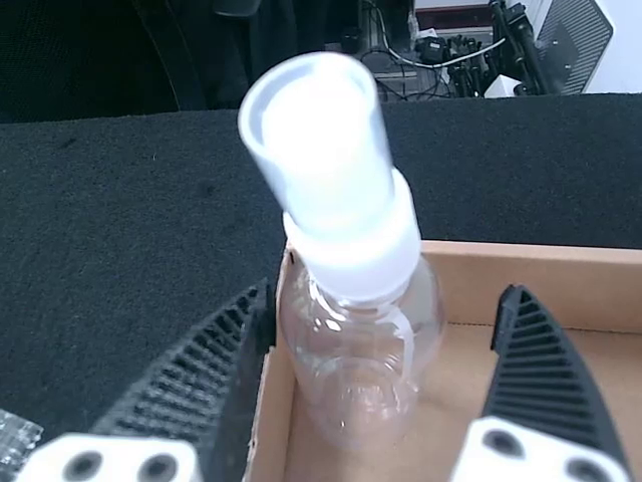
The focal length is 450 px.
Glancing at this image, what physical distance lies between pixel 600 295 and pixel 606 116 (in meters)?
0.144

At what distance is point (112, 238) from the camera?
0.831ft

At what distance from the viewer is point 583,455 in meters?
0.073

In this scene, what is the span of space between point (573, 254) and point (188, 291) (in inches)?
6.69

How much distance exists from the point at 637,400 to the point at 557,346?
0.117m

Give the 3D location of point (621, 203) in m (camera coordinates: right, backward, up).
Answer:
(0.155, -0.232, 0.017)

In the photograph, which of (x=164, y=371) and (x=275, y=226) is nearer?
(x=164, y=371)

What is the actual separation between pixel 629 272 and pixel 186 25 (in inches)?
23.14

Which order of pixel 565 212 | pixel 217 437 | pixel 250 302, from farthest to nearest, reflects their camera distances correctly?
pixel 565 212
pixel 250 302
pixel 217 437

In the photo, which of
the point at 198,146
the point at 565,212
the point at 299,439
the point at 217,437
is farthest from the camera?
the point at 198,146

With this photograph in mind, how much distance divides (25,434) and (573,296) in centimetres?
21.4

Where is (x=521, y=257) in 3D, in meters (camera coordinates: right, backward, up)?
(0.075, -0.167, -0.008)

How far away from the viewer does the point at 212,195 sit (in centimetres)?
26.5

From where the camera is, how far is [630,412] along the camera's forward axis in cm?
17.5

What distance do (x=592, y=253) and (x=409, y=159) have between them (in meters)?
0.123

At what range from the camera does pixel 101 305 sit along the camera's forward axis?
0.228 metres

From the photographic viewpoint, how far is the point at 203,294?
0.740 ft

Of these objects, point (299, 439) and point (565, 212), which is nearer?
point (299, 439)

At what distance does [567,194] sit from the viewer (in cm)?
24.0

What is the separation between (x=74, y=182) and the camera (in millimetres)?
283

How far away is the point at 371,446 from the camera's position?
0.562 ft

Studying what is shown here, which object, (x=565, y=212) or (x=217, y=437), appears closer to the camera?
(x=217, y=437)

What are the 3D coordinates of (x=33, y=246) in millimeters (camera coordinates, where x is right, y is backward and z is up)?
(-158, -255, -6)
